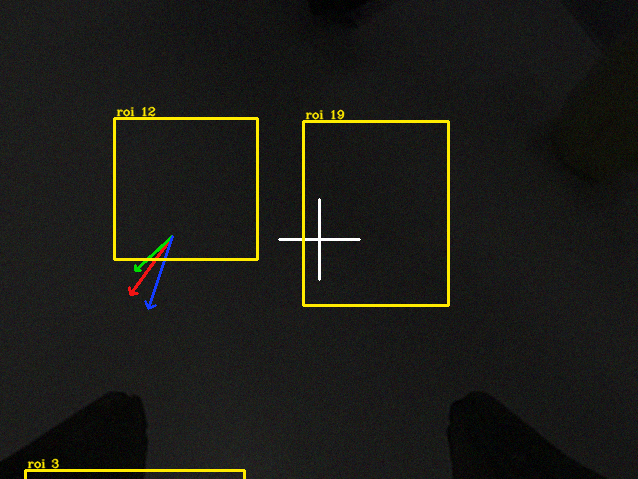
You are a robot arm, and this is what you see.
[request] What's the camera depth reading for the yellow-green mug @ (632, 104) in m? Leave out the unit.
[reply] 0.618
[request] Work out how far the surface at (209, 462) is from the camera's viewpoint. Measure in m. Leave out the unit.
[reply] 0.403
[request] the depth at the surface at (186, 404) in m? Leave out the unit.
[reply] 0.413
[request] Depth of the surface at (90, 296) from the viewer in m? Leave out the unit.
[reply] 0.420
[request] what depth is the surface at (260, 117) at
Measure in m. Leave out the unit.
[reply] 0.552
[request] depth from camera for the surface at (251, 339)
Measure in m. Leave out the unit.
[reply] 0.451
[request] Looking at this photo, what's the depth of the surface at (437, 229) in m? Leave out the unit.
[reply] 0.568
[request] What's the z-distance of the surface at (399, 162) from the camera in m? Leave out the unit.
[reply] 0.589
